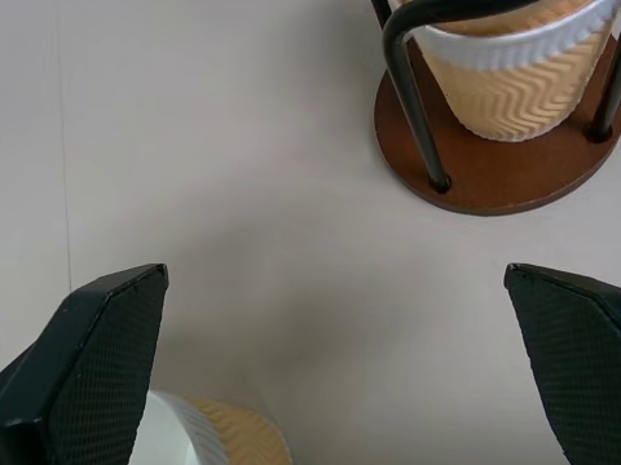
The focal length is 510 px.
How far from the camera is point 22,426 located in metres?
0.055

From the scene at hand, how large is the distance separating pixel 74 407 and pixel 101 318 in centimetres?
1.3

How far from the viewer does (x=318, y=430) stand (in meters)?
0.223

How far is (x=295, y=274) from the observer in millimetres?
248

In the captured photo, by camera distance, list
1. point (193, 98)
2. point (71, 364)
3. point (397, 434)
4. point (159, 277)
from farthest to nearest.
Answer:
point (193, 98), point (397, 434), point (159, 277), point (71, 364)

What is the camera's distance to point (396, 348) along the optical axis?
0.727 feet

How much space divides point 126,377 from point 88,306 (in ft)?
0.045

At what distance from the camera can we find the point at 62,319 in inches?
2.76

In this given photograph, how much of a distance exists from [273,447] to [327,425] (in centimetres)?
2.9

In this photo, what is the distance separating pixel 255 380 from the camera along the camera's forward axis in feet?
0.787

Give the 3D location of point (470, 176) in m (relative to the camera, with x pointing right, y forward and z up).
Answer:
(0.069, 0.227, 0.024)

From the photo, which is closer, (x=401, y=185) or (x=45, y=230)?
(x=401, y=185)

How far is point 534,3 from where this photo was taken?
114 millimetres

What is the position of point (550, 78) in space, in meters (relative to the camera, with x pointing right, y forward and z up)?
(0.076, 0.165, 0.049)

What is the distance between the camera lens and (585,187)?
21.6 centimetres

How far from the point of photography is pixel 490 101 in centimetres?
18.3

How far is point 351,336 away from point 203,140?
14.0cm

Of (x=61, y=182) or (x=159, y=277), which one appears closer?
(x=159, y=277)

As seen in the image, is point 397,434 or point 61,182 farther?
point 61,182

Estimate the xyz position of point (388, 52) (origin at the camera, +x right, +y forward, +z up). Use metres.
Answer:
(0.021, 0.140, 0.049)

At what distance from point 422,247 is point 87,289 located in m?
0.174

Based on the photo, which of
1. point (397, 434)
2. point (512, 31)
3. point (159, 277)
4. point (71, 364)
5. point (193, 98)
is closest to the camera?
point (71, 364)

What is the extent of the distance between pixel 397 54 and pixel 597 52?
0.073 meters
